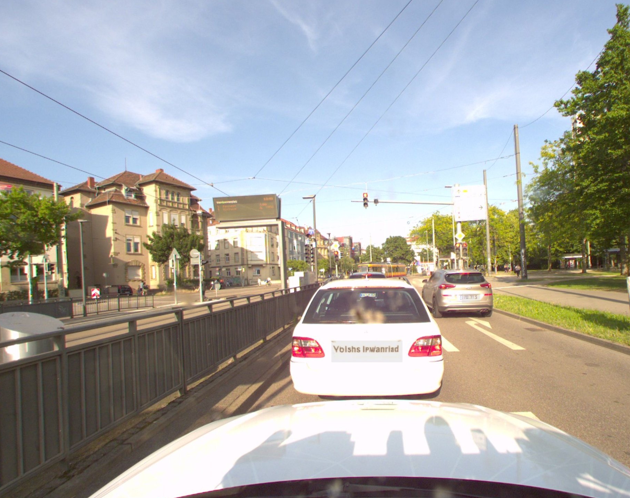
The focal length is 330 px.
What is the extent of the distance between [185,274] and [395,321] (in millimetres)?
55432

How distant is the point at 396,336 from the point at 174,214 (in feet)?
182

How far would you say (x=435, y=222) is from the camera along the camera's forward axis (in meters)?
66.7

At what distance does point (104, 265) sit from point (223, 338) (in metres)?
51.8

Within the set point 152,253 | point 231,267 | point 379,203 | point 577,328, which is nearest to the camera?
point 577,328

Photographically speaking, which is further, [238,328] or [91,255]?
[91,255]

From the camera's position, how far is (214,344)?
15.5ft

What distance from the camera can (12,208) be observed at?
3222 centimetres

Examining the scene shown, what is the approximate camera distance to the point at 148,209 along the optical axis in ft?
172

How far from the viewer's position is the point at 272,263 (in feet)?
267

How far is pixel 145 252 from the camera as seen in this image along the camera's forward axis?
52303 mm

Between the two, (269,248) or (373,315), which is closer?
(373,315)

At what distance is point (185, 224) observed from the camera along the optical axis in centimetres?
5558

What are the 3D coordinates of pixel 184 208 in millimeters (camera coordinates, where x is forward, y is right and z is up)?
(55828, -19336, 5947)

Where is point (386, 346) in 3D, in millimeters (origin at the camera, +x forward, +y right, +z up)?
(3503, 790, -1052)

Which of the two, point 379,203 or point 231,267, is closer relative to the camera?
point 379,203

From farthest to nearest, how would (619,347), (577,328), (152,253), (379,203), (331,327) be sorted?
1. (152,253)
2. (379,203)
3. (577,328)
4. (619,347)
5. (331,327)

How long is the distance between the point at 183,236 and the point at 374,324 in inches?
1798

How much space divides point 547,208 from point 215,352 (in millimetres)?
24028

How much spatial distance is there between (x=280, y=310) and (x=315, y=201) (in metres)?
7.33

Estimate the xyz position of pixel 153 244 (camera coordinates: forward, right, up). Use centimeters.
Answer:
(4622, -1988, 36)

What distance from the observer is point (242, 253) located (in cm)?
7822

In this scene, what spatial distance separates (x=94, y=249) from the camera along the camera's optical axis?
51016 mm
